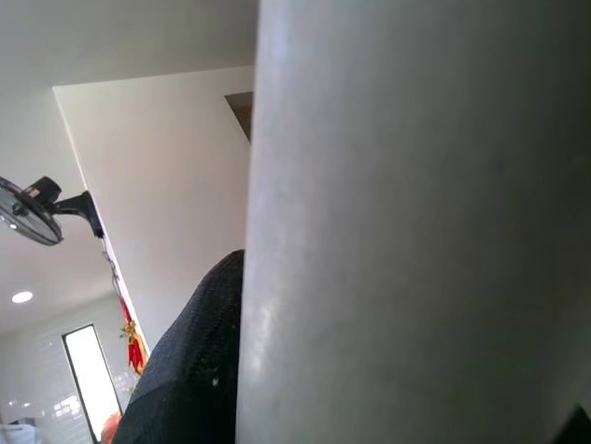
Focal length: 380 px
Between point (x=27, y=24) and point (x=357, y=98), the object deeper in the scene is point (x=27, y=24).
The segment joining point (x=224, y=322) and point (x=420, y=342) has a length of 3.1 centimeters.
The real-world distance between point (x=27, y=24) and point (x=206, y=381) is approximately 101.3 centimeters.
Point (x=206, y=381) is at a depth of 6.1 centimeters.
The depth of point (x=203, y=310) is 6.2 centimeters.
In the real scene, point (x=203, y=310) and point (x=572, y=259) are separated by 5.2 centimeters, point to point.
